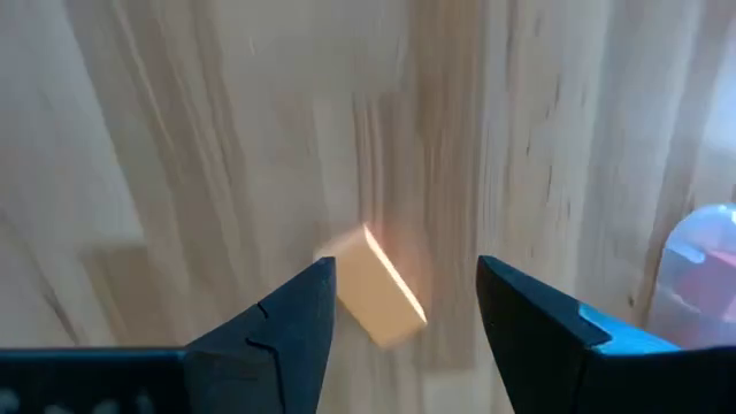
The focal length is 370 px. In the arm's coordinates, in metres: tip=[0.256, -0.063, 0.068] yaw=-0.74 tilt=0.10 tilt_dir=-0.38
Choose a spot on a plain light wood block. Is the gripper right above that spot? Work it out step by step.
Plain light wood block: at (374, 292)
Going straight down, the gripper lands at: (382, 193)
Error right in the picture ≈ -0.006 m
Error up in the picture ≈ -0.047 m
Picture right, in the arm's axes = (cos(yaw), sin(yaw)) = (cos(-0.74), sin(-0.74)) = (0.738, -0.674)
Picture up, in the arm's axes = (-sin(yaw), cos(yaw)) = (0.674, 0.738)
Move = error right * picture right + error up * picture up = -0.006 * (0.738, -0.674) + (-0.047) * (0.674, 0.738) = (-0.036, -0.031) m
Target = tip + move = (0.256, -0.063) + (-0.036, -0.031) = (0.220, -0.094) m
Length of the move = sqrt((-0.036)^2 + (-0.031)^2) = 0.048 m
Lined up (within 0.02 m)? 0.048 >= 0.02, so no
